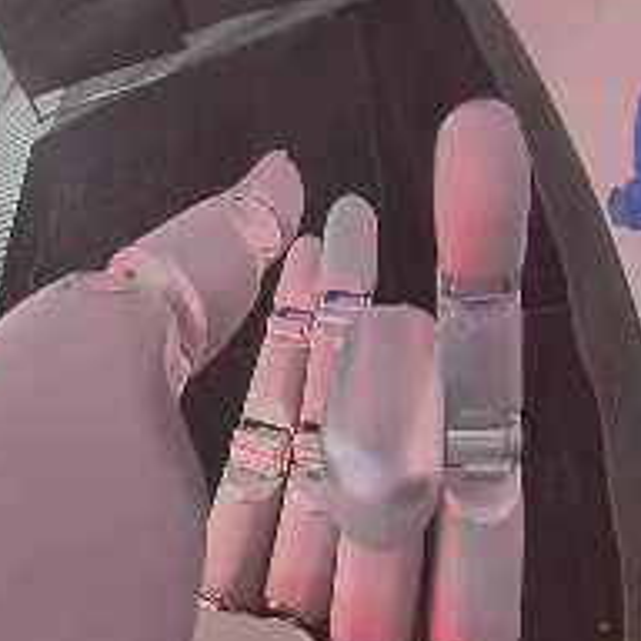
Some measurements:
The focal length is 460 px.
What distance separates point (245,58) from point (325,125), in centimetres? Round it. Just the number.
34
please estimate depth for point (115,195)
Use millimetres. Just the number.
1056
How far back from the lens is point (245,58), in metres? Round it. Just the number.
1.16
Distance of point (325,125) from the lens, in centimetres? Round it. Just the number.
101
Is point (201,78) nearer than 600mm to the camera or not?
No
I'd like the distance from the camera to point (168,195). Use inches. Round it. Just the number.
40
